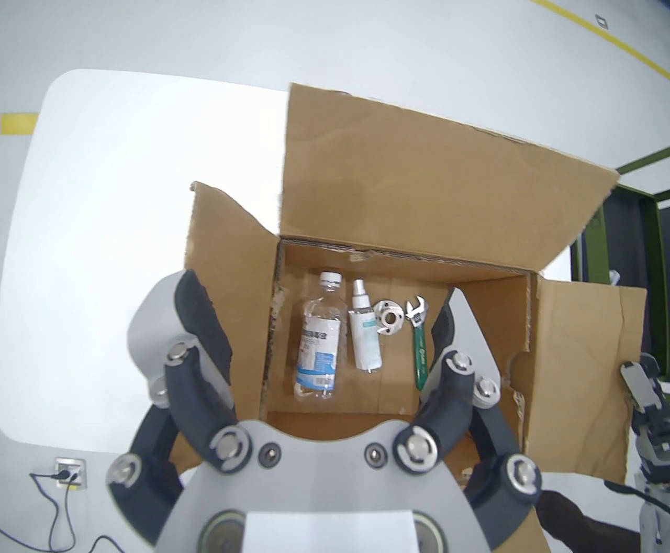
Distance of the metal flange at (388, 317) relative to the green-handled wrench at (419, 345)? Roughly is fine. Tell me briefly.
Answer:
About 0.07 m.
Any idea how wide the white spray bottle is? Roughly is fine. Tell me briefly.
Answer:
It measures about 0.04 m.
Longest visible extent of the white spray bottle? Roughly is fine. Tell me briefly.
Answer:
Best guess, 0.14 m.
